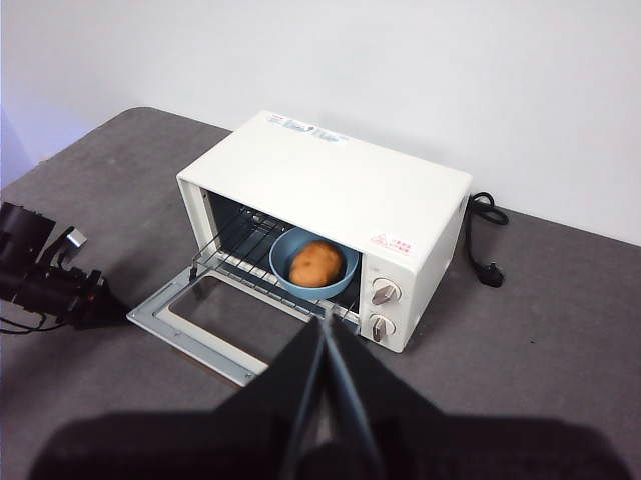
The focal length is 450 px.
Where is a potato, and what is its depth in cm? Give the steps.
Location: (315, 262)
Endpoints: (296, 256), (337, 276)
Apparent size = √((337 − 296)² + (276 − 256)²) = 46 px
Real size ≈ 6.2 cm
Distance = focal length × real size ÷ apparent size = 450 × 6.2 ÷ 46 = 60.7 cm
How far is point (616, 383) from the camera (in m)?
0.636
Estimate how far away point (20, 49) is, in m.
1.210
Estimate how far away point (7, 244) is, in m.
0.538
